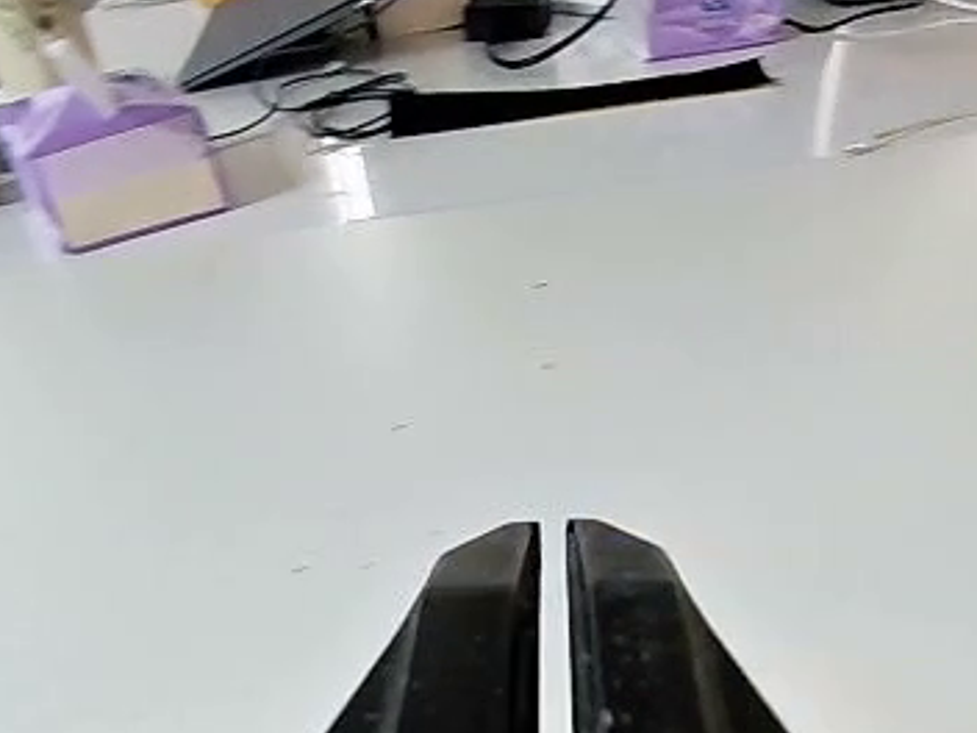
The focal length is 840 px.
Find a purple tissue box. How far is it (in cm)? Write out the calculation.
Pixel: (129, 173)
Edge pixels: (20, 184), (203, 129)
Span in the image = sqrt((203 - 20)**2 + (184 - 129)**2) = 191 px
Actual span ~ 10.5 cm
Distance = focal length * actual span / span in the image = 840 * 10.5 / 191 = 46.2 cm
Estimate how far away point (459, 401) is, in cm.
34.4
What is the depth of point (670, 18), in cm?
67.4
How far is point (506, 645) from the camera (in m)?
0.071
